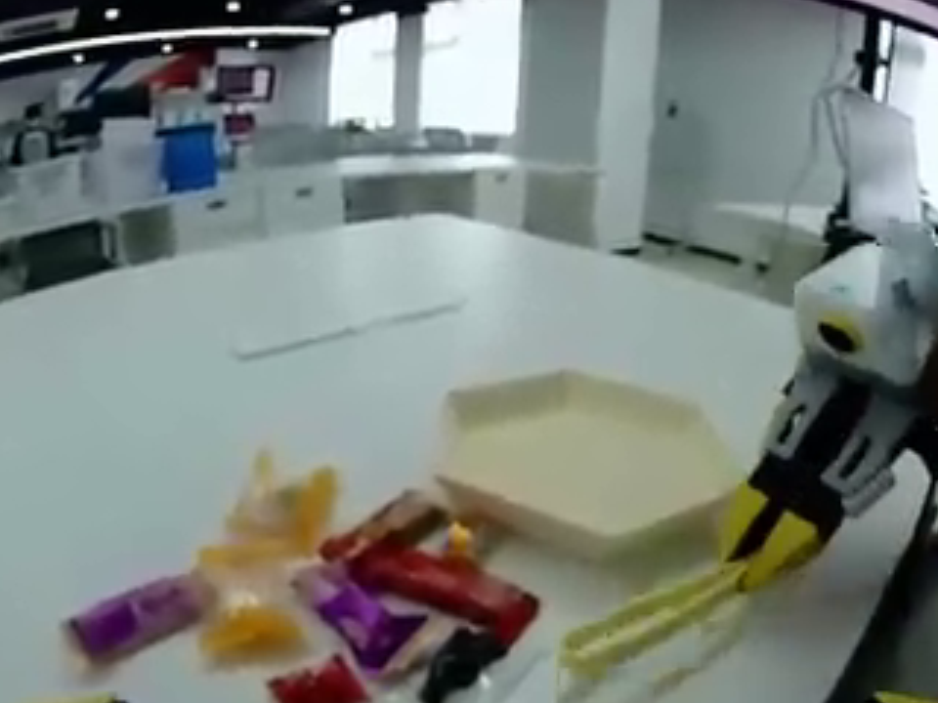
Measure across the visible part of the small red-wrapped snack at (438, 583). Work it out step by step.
Real size ~ 9.5 cm
Edge pixels: (364, 554), (533, 622)
Size in the image = sqrt((533 - 364)**2 + (622 - 554)**2) = 182 px
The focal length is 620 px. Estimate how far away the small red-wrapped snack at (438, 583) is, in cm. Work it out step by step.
Distance from the camera = focal length * real size / size in the image = 620 * 9.5 / 182 = 32.4 cm
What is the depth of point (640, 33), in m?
3.844
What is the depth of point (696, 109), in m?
4.392
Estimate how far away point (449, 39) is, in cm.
529.4
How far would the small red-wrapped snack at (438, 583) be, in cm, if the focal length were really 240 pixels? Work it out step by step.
Distance from the camera = focal length * real size / size in the image = 240 * 9.5 / 182 = 12.5 cm
